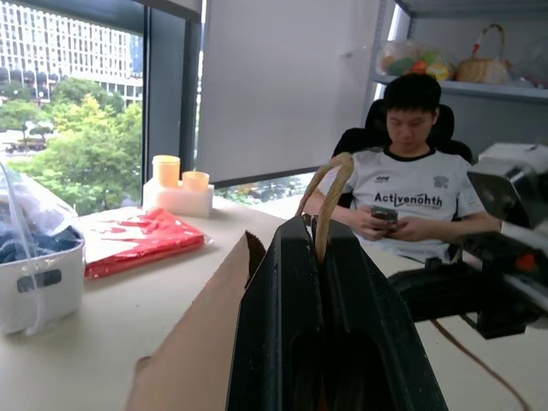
Depth ordering question: point (367,219) in front of point (499,280) relative to the camera? Write 1 for yes and 0 for no. -> 0
how far is it point (121,21) to point (426,78)
Answer in centimetres. -> 89.0 cm
Point (426,78) nearer to the lens than point (268,266)? Write 1 for yes and 0 for no. -> 0
How far is point (452,64) from where the picture was taken, in centimetres? -> 131.6 cm
